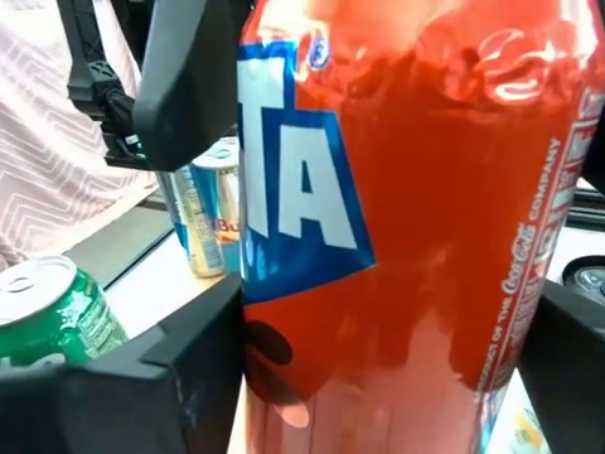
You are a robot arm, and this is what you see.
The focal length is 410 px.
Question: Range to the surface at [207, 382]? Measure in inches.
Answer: 3 inches from the camera.

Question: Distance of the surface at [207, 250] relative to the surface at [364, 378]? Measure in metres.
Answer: ~0.34 metres

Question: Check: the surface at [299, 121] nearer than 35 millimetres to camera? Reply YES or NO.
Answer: NO.

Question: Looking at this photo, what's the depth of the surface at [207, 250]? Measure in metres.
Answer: 0.40 metres from the camera.

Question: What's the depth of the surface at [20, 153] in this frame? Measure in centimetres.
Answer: 61 centimetres, roughly.

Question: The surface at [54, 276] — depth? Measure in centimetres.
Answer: Estimated at 26 centimetres.

